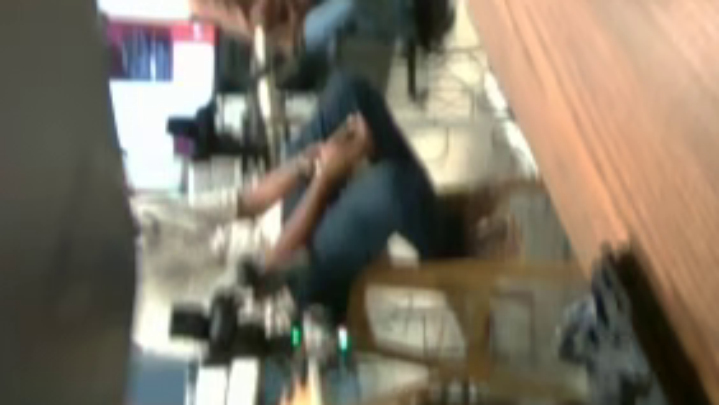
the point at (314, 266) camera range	200.0 centimeters
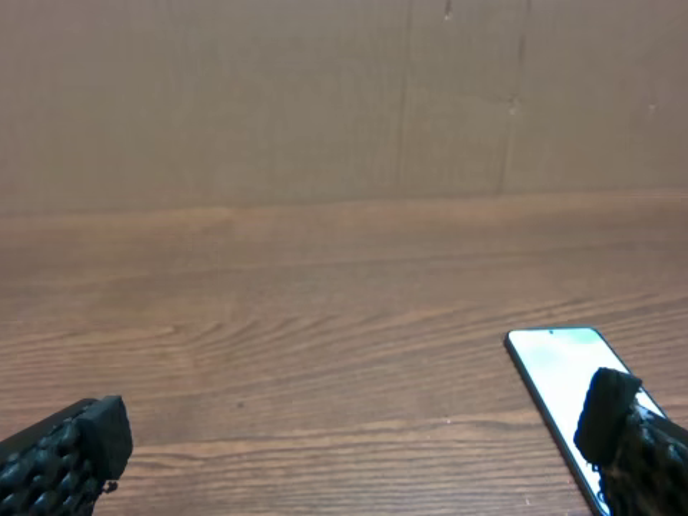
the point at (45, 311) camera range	40.5 centimeters
